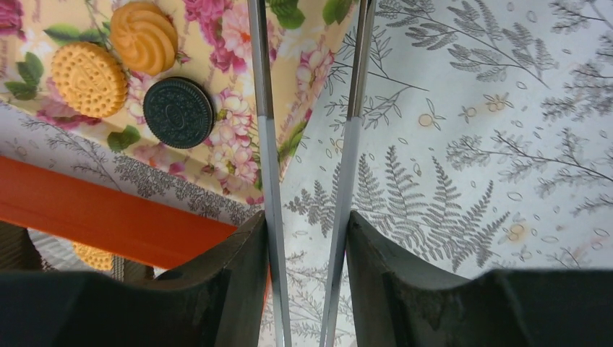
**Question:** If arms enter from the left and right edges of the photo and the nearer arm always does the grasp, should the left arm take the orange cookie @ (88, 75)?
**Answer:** Yes.

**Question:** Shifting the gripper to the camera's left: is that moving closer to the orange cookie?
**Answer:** Yes.

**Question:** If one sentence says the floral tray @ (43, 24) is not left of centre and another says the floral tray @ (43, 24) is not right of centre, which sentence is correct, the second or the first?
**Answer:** The second.

